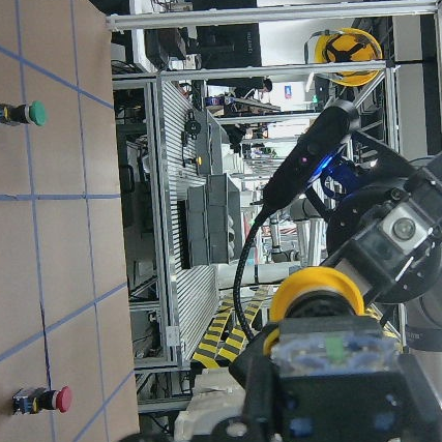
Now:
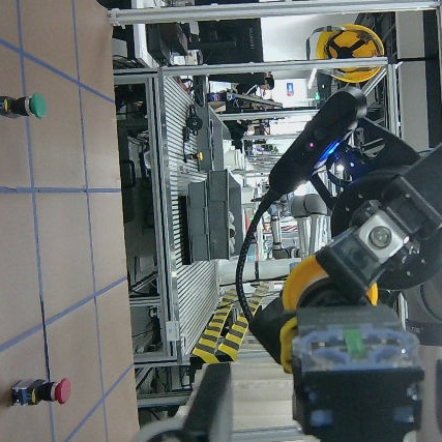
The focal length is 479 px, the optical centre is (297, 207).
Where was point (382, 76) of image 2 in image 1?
[380, 79]
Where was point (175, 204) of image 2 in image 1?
[174, 209]
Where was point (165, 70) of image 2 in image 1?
[163, 75]
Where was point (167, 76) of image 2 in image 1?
[165, 80]
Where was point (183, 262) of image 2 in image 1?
[183, 266]
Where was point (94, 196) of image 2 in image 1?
[94, 202]
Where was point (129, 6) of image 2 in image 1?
[128, 12]
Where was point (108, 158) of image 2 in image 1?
[107, 164]
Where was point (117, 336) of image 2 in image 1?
[117, 343]
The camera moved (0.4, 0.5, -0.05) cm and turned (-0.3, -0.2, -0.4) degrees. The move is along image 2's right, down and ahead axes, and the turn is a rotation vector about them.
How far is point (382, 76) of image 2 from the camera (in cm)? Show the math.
Same point in image 1: (380, 79)
Lens distortion: small
Corrected for the turn = (380, 79) rotated by (0.3, 0.2, 0.4) degrees = (383, 77)
Shift in x = 383 - 382 = 1 px, too small to triangulate
Estimated depth ≈ 189.1 cm
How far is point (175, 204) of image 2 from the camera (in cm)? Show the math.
Same point in image 1: (174, 209)
Lens distortion: small
Corrected for the turn = (174, 209) rotated by (0.3, 0.2, 0.4) degrees = (176, 206)
Shift in y = 206 - 204 = 2 px, too small to triangulate
Estimated depth ≈ 193.8 cm
